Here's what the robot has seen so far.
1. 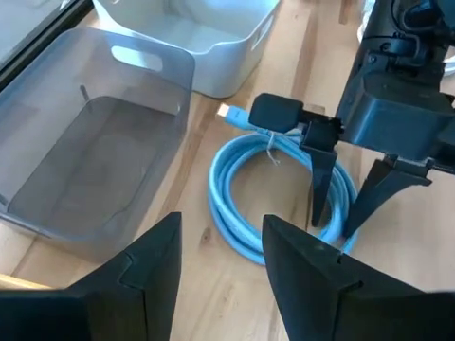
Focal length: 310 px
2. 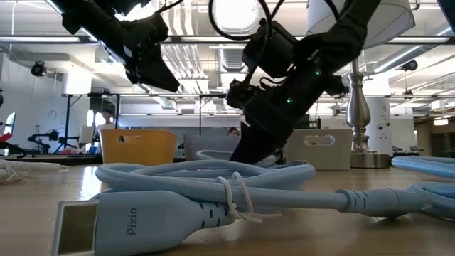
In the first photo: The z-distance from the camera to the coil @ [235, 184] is three hundred millimetres.
